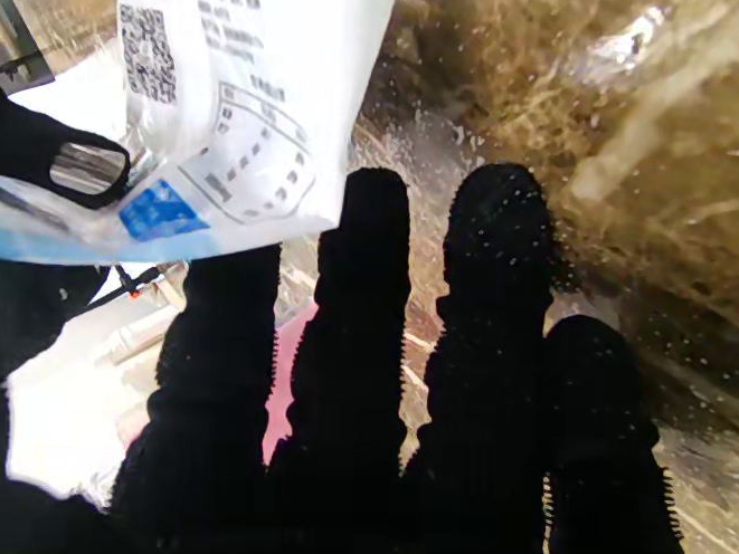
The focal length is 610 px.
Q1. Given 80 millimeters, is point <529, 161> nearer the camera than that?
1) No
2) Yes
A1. 1) No

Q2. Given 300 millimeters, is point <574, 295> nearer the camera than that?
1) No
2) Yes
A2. 2) Yes

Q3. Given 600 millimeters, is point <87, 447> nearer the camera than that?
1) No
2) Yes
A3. 1) No

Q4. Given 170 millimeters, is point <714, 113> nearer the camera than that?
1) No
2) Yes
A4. 2) Yes

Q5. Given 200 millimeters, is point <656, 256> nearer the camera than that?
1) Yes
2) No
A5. 1) Yes

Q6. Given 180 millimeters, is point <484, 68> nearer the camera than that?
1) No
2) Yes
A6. 2) Yes

